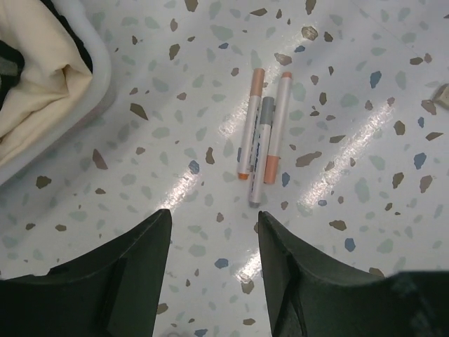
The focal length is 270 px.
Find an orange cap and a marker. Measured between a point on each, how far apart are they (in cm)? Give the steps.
Orange cap: at (271, 161), depth ≈ 30.0 cm
Marker: at (284, 89), depth ≈ 29.9 cm
Difference across the image ≈ 8.0 cm
Depth difference = 30.0 - 29.9 = 0.1 cm
Total distance = √(difference across the image² + depth difference²) = √(8.0² + 0.1²) = 8.0 cm
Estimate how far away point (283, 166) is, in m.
0.309
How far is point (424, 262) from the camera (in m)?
0.305
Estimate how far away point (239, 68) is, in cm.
30.8
